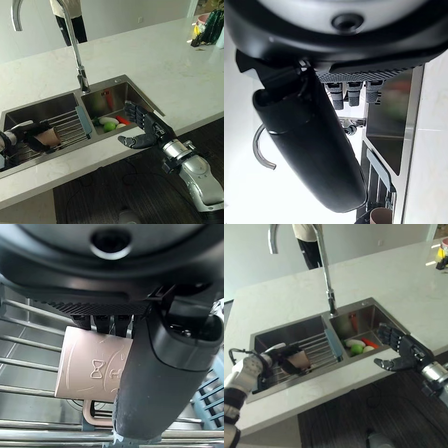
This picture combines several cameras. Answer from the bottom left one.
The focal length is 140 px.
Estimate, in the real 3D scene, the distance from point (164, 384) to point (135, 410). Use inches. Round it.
Best guess: 1 in.
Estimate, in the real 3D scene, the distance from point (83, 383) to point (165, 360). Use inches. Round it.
Best guess: 3 in.
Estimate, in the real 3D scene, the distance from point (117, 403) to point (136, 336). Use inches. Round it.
Best guess: 2 in.
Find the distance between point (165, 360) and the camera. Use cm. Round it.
I'd say 6 cm.
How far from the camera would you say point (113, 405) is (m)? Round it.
Estimated at 0.10 m.
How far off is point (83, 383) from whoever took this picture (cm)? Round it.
The depth is 11 cm.
